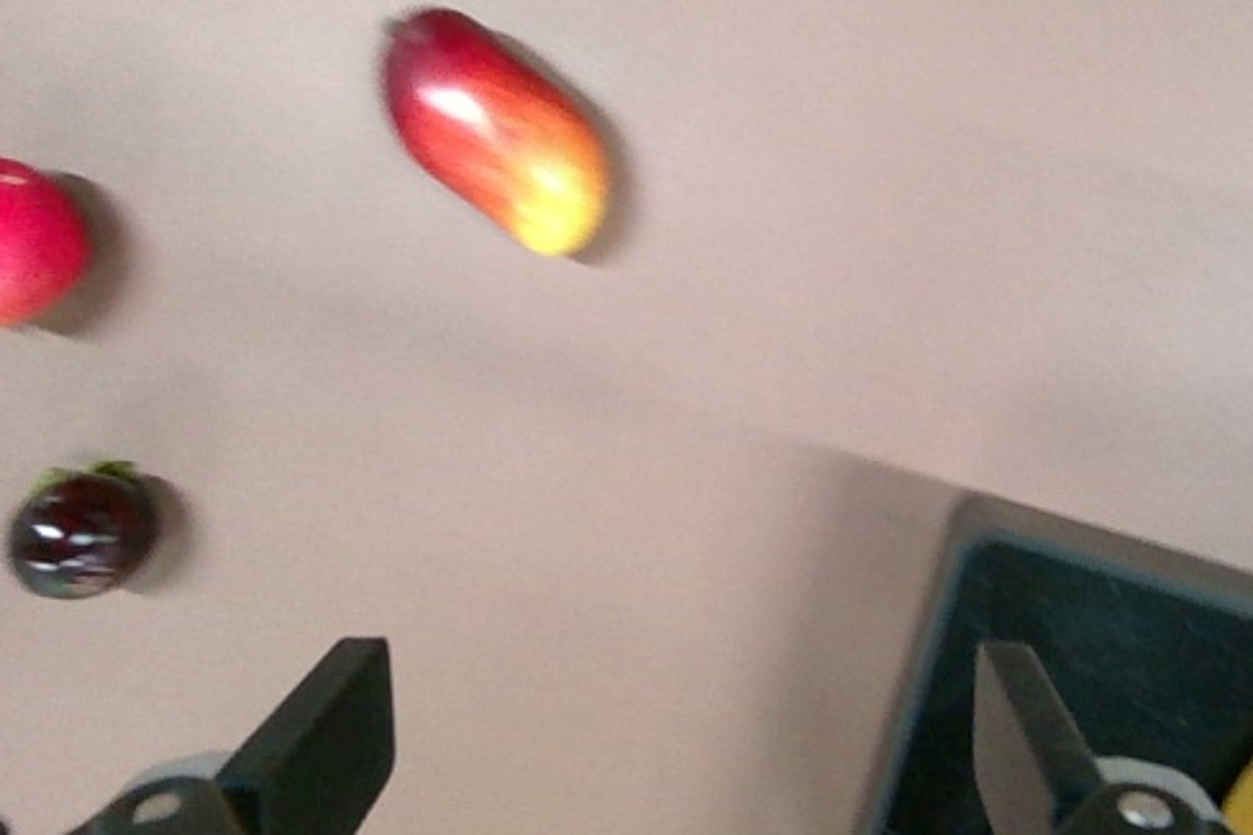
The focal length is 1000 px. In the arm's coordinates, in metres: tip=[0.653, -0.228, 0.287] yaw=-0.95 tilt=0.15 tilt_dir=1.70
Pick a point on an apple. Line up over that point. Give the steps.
Apple: at (1, 229)
Going straight down, the gripper lands at: (808, 443)
Offset right in the image ≈ -0.356 m
Offset up in the image ≈ 0.104 m
Image right, in the arm's axes = (cos(yaw), sin(yaw)) = (cos(-0.95), sin(-0.95)) = (0.582, -0.813)
Image up, in the arm's axes = (-sin(yaw), cos(yaw)) = (0.813, 0.582)
Move = offset right · image right + offset up · image up = -0.356 · (0.582, -0.813) + 0.104 · (0.813, 0.582) = (-0.123, 0.350) m
New position = tip + move = (0.653, -0.228) + (-0.123, 0.350) = (0.530, 0.122) m
Distance to move = √((-0.123)² + 0.350²) = 0.371 m
Lined up before moving (within 0.02 m)? 0.371 ≥ 0.02, so no
